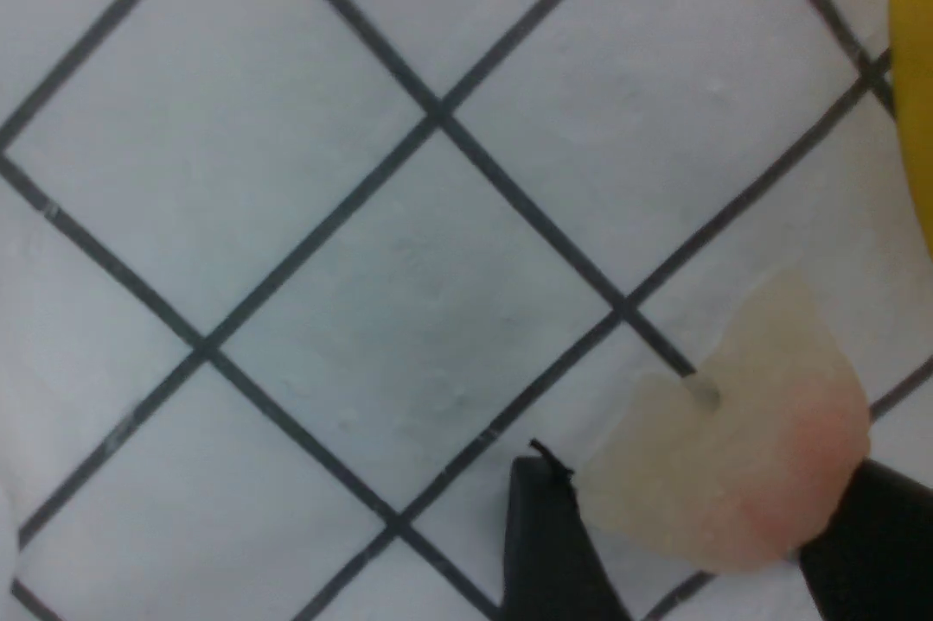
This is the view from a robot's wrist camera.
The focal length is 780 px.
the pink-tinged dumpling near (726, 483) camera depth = 12.4 centimeters
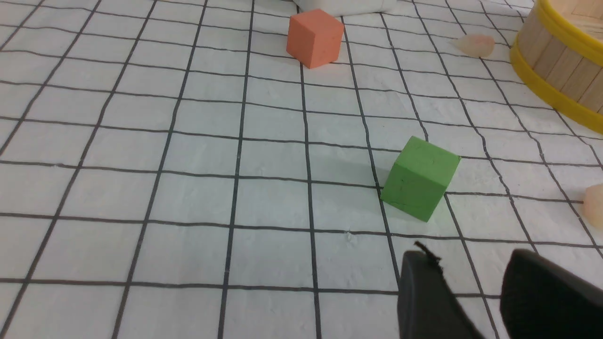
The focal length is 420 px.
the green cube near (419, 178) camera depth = 26.5 centimeters
